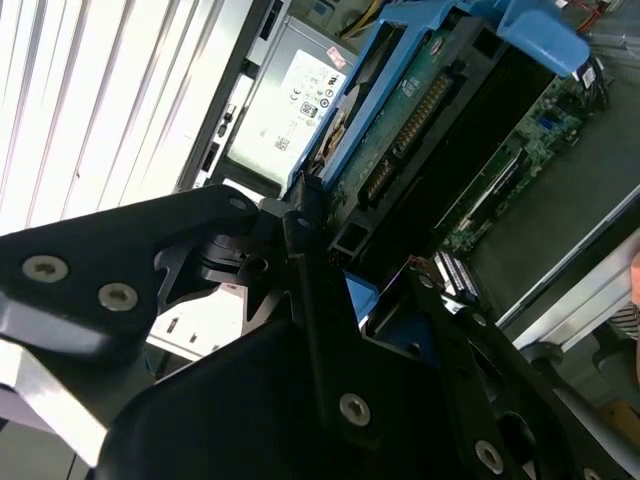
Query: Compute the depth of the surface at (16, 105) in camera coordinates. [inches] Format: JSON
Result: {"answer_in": 18.4}
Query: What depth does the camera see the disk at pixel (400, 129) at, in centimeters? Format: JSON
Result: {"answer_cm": 11.1}
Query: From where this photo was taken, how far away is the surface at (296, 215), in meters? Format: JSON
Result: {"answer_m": 0.121}
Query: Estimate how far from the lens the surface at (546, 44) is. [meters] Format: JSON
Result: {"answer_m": 0.090}
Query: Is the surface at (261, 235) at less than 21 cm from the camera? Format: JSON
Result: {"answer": true}
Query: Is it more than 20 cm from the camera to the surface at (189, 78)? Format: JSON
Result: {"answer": true}
